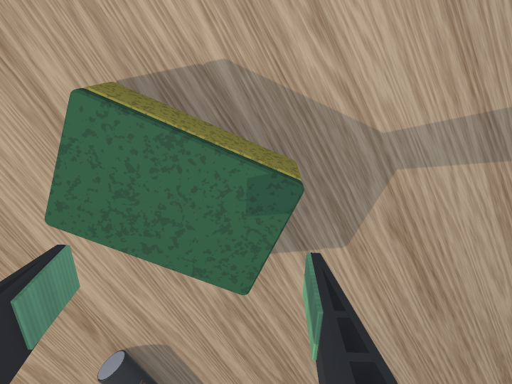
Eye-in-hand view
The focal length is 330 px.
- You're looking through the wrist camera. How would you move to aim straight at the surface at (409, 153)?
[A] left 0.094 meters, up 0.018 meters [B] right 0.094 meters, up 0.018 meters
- [B]
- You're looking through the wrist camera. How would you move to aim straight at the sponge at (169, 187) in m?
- left 0.015 meters, up 0.013 meters
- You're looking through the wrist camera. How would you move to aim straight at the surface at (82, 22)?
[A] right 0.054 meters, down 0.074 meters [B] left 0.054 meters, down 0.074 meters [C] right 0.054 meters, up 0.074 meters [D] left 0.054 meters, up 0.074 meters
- [D]
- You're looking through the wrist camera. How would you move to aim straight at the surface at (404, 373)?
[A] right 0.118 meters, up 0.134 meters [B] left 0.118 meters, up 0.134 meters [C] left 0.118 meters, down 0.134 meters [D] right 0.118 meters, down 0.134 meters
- [D]
